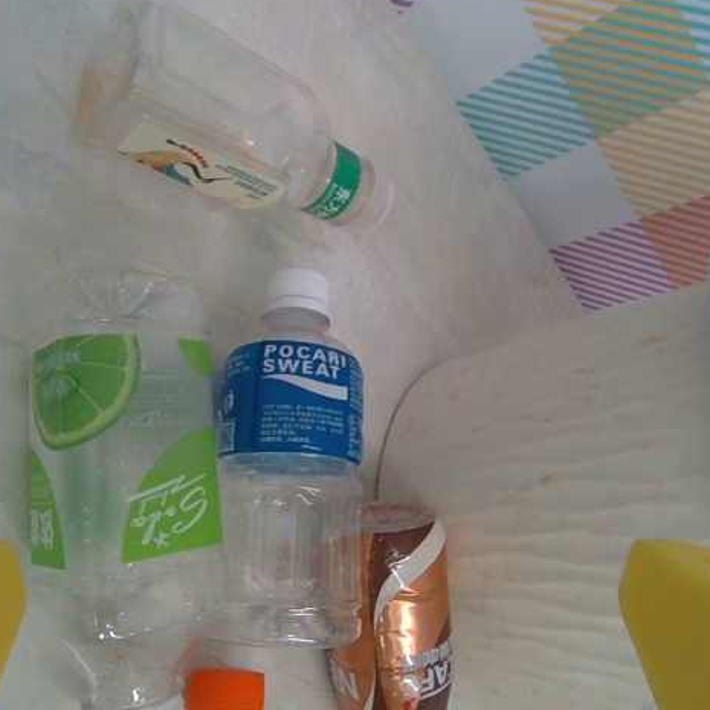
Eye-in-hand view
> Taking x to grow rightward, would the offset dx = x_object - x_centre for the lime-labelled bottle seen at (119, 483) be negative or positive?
negative
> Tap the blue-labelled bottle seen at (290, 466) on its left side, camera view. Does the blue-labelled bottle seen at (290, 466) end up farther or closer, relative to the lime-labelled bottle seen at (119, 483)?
farther
